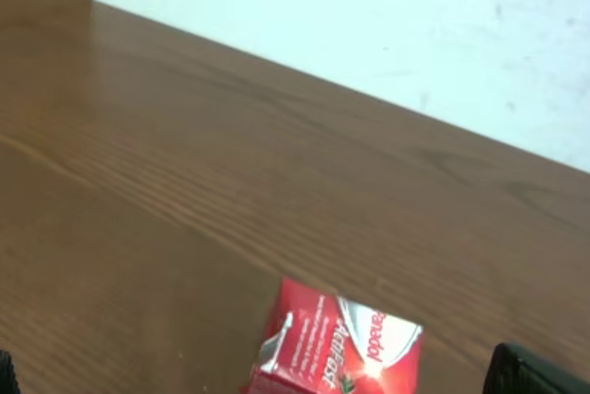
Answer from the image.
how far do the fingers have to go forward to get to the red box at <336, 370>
11.5 cm
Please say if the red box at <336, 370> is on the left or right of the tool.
right
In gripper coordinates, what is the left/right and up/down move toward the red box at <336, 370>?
right: 4.9 cm, down: 11.5 cm
